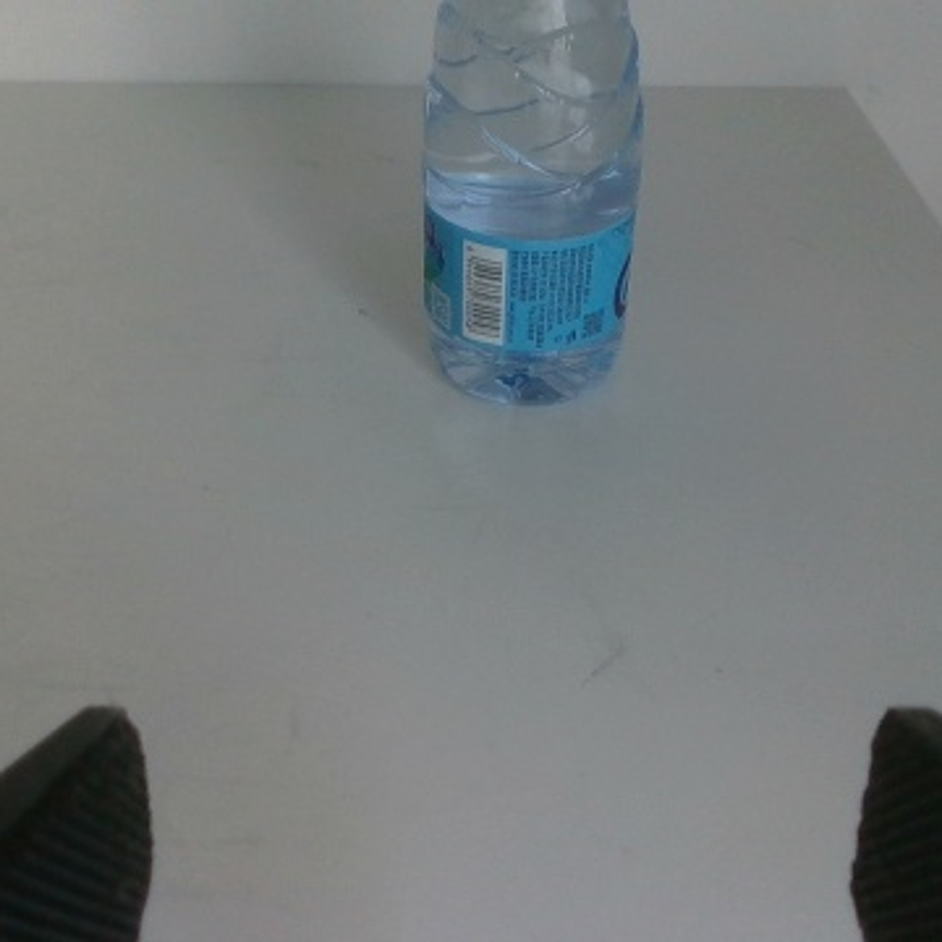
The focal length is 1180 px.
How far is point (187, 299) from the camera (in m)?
0.426
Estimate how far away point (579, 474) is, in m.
0.342
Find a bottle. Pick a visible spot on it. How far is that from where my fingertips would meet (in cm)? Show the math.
Where the fingertips would meet: at (512, 784), depth: about 11.9 cm
Bottle: at (532, 92), depth: about 31.8 cm
Ahead = object depth - fingertip depth = 31.8 - 11.9 = 19.9 cm
Right of the fingertips: about 1.6 cm
Down from the fingertips: about -13.2 cm
Straight-line distance = sqrt(ahead^2 + right^2 + down^2) = sqrt(19.9^2 + 1.6^2 + (-13.2)^2) = 23.9 cm
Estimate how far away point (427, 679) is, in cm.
28.1
